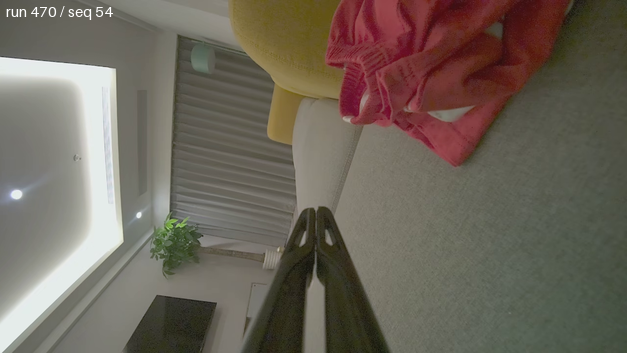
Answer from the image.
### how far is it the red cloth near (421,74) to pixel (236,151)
399 centimetres

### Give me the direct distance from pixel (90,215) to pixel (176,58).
231 centimetres

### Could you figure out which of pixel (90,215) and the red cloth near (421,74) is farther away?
pixel (90,215)

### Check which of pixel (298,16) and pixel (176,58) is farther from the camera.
pixel (176,58)

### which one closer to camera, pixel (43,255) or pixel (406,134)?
pixel (406,134)

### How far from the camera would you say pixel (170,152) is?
375 centimetres

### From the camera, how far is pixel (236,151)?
386 centimetres

